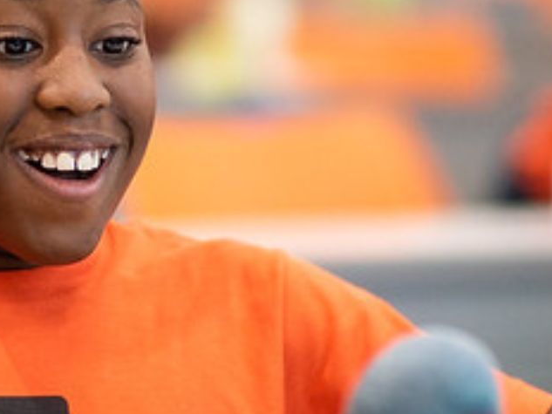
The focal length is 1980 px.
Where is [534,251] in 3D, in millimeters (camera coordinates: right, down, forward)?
(375, 65, 2952)

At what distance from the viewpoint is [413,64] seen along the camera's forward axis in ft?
22.6

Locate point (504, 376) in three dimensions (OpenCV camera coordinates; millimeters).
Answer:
(163, 122, 1451)

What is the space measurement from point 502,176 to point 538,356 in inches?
72.1

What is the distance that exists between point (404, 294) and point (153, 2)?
5163mm

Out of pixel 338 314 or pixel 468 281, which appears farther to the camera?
pixel 468 281

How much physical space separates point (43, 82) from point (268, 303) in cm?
25

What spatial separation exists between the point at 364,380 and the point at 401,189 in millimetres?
3162

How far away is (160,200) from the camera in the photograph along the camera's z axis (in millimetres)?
3690

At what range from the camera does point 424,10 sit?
7.33 meters

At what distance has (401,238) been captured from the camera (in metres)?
3.09

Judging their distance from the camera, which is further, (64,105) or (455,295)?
(455,295)

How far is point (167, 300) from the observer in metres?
1.54

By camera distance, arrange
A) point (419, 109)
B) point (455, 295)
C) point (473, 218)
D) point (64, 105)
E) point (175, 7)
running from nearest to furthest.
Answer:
point (64, 105) < point (455, 295) < point (473, 218) < point (419, 109) < point (175, 7)

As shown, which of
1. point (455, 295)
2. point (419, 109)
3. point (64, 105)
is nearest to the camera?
point (64, 105)

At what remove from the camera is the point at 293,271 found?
1565mm

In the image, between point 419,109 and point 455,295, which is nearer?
point 455,295

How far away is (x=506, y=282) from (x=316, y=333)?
1.36 metres

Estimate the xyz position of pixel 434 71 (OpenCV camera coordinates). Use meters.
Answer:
(0.54, -0.47, 6.91)

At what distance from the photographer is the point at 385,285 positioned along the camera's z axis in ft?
8.93

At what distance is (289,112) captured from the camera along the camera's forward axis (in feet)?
15.3

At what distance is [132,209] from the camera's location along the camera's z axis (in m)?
3.56

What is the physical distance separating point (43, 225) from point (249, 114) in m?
3.01
